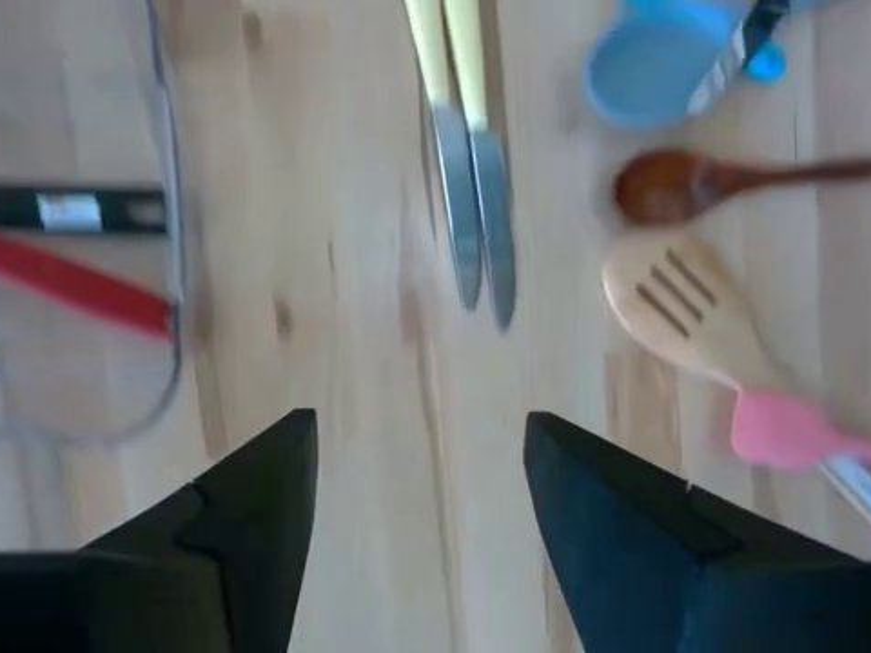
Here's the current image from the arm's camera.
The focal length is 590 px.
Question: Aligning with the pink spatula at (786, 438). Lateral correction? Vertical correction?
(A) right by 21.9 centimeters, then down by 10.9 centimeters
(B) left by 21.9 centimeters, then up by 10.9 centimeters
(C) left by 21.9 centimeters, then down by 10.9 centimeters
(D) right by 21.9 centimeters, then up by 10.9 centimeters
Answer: (A)

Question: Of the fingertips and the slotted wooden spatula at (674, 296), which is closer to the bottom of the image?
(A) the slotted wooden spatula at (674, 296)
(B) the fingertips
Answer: (B)

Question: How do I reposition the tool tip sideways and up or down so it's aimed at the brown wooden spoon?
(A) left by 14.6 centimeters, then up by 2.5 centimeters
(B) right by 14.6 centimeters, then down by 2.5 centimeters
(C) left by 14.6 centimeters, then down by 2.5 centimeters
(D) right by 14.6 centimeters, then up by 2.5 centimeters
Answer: (D)

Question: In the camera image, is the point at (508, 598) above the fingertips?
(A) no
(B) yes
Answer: (A)

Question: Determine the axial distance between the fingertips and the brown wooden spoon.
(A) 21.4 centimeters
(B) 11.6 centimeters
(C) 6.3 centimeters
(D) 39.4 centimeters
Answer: (A)

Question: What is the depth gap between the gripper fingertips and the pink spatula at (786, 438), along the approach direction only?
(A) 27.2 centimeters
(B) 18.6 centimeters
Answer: (B)

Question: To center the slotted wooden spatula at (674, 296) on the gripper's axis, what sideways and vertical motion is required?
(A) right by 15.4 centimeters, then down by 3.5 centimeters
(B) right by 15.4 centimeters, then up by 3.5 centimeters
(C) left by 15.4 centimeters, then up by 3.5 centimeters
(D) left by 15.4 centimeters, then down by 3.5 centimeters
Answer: (A)

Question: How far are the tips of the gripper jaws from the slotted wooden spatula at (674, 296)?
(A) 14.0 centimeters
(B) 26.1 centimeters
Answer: (B)

